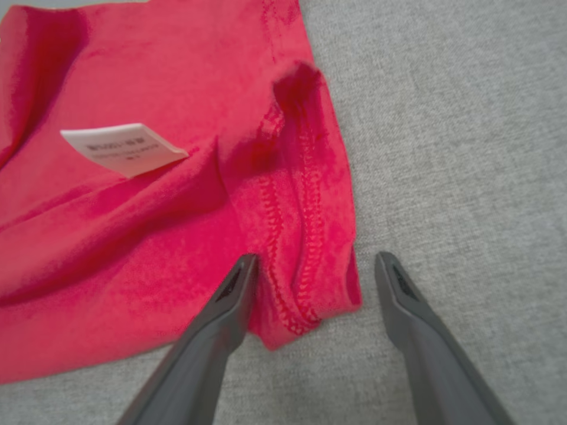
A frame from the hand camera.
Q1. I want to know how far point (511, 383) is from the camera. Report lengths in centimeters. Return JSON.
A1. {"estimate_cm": 7}

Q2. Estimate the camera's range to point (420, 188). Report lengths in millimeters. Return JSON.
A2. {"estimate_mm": 90}

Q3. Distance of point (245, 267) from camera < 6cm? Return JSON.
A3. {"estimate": false}

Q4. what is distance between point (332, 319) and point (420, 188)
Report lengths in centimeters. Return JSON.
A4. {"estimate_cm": 5}

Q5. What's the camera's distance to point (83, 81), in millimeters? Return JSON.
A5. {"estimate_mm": 174}

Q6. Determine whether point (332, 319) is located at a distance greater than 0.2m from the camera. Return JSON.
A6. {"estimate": false}

